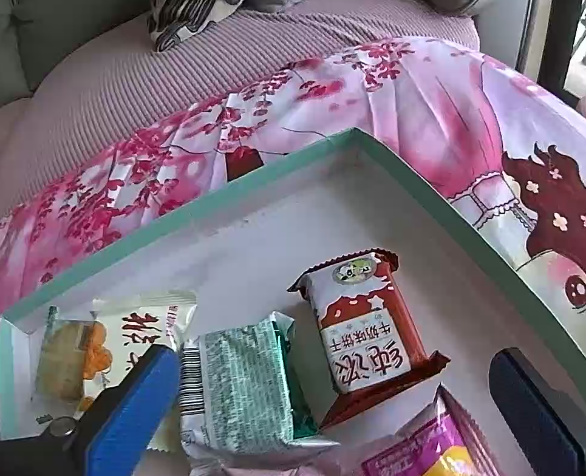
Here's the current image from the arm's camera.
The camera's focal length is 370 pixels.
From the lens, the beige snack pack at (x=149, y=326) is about 18 centimeters away.
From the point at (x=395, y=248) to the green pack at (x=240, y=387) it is 11 centimeters.
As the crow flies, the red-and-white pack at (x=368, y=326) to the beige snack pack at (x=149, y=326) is 11 centimeters.
